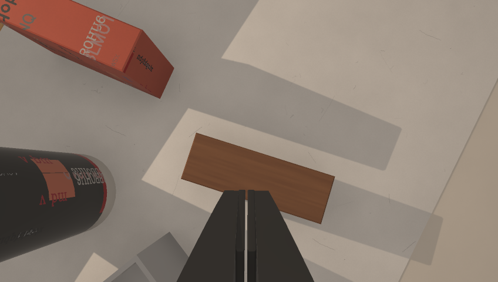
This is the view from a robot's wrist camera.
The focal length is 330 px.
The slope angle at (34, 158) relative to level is 90°.
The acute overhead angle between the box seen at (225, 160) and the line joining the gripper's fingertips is 17°.
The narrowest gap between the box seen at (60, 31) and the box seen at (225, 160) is 4.6 centimeters.
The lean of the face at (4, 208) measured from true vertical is 0°.
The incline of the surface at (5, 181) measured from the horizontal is 90°.
